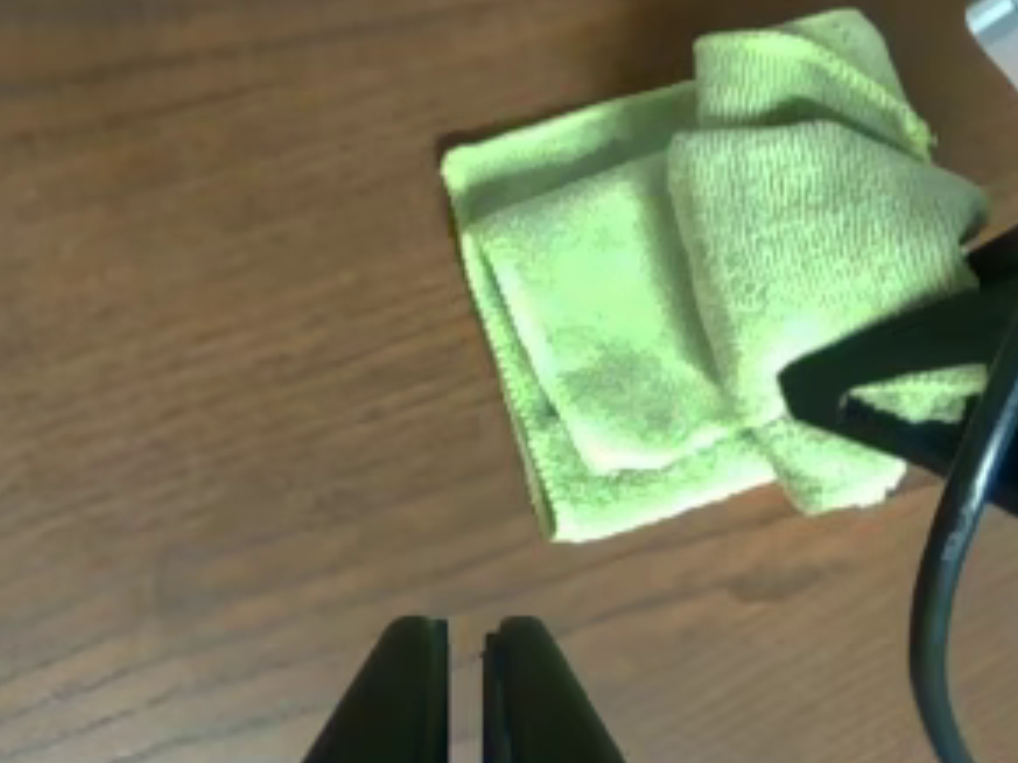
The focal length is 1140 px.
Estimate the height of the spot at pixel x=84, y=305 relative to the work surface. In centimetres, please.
0.0 centimeters.
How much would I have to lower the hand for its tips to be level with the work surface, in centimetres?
21.4 centimeters.
